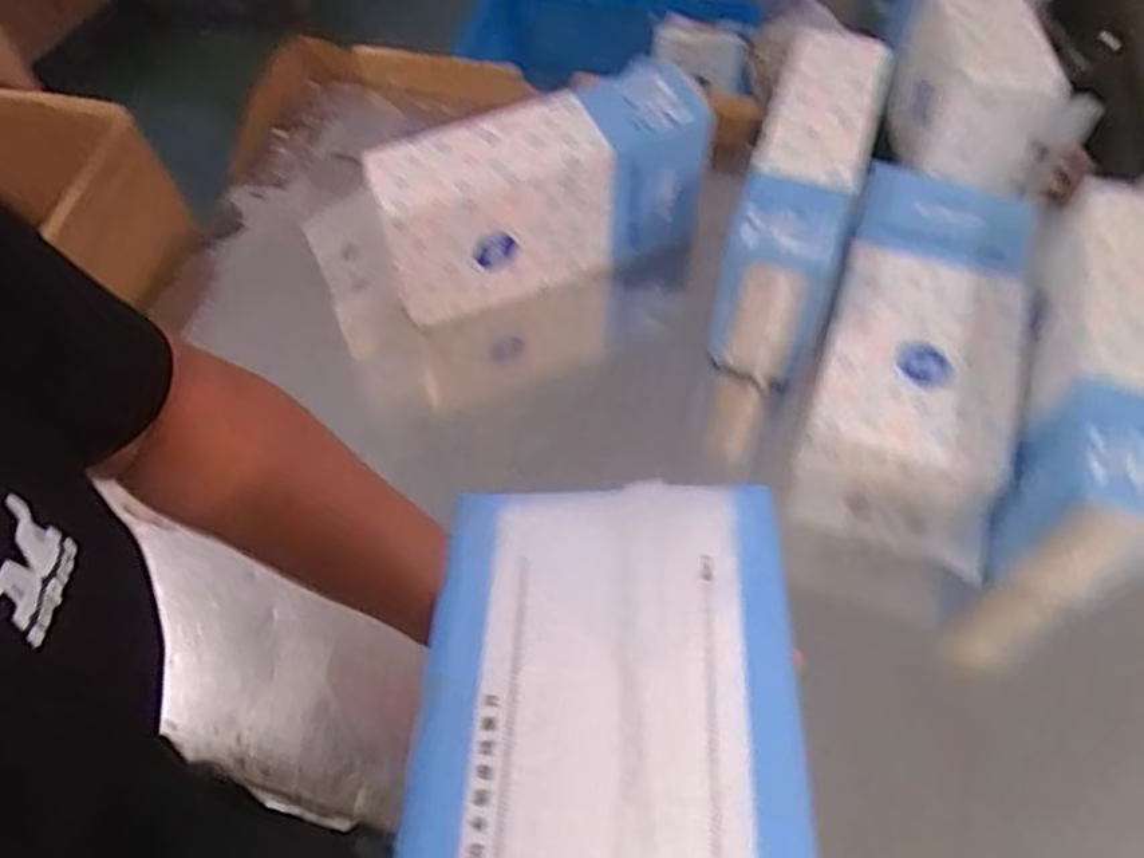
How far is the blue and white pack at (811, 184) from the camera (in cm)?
82.9
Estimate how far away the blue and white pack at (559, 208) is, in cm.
83.8
